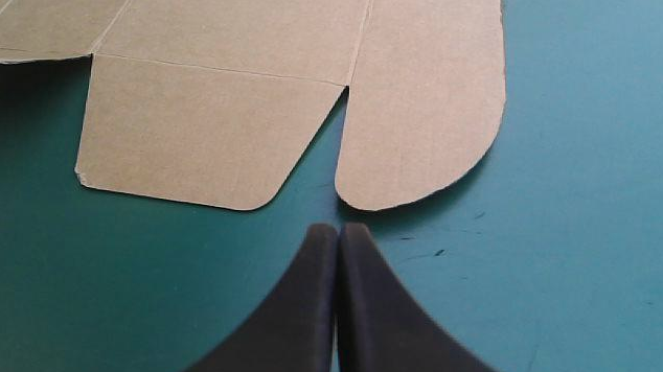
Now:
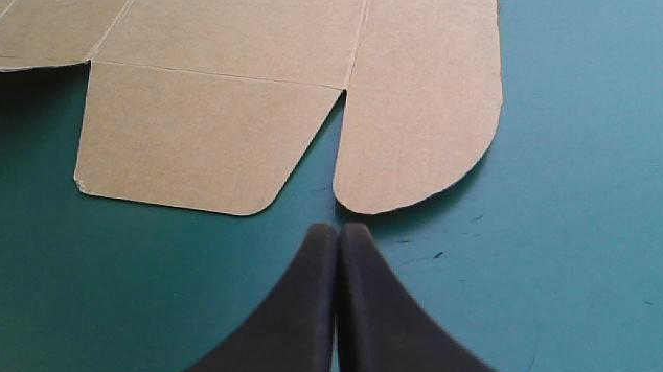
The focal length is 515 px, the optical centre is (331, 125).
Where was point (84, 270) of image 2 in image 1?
[84, 263]
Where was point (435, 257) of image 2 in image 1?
[436, 255]
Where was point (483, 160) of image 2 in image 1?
[486, 158]
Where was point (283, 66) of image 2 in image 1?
[286, 62]
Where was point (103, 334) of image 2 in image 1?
[102, 328]
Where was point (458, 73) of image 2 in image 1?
[461, 71]
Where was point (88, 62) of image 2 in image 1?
[90, 55]
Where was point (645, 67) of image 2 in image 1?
[649, 67]
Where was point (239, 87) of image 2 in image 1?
[242, 82]
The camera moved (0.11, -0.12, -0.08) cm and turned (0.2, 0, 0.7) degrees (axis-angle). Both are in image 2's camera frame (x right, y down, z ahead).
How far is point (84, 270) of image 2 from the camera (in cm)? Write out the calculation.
In image 1: (84, 263)
Lens distortion: small
With the camera's turn undone = (84, 263) rotated by (-0.2, 0, -0.7) degrees = (85, 268)
Disparity in y = 268 - 270 = -2 px, too small to triangulate
Depth ~ 25.9 cm
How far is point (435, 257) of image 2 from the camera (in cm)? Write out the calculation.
In image 1: (436, 255)
Lens distortion: small
With the camera's turn undone = (436, 255) rotated by (-0.2, 0, -0.7) degrees = (438, 256)
Disparity in x = 438 - 435 = 3 px, too small to triangulate
Depth ~ 25.9 cm
